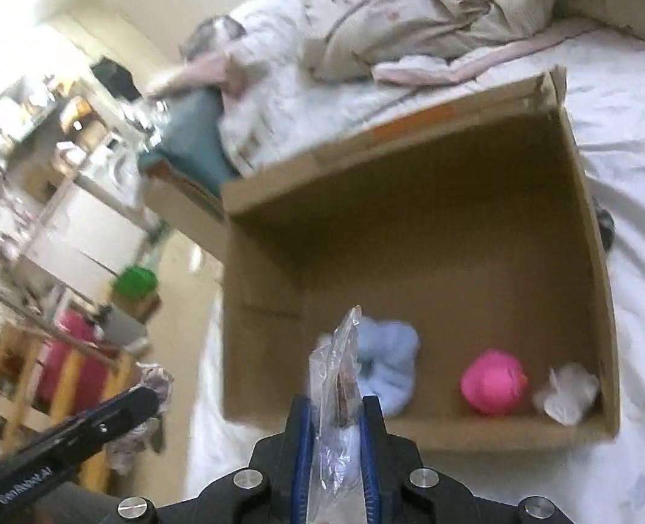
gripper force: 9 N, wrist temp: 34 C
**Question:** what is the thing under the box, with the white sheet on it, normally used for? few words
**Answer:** sleeping or resting on

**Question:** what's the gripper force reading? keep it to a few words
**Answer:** 9 N

**Question:** Estimate the distance from the camera to the white cloth located at column 567, row 394. In meters, please.
**Answer:** 0.17 m

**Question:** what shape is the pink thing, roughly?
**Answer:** It's rounded, almost like a ball.

**Question:** Of the pink duck located at column 494, row 382 and the open cardboard box located at column 591, row 257, which has the smaller depth?
**Answer:** the open cardboard box

**Question:** Tell me how far it is between the open cardboard box located at column 591, row 257 and the pink duck located at column 494, row 382. In meters, please.
**Answer:** 0.11 m

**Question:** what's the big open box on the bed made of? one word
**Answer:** Cardboard

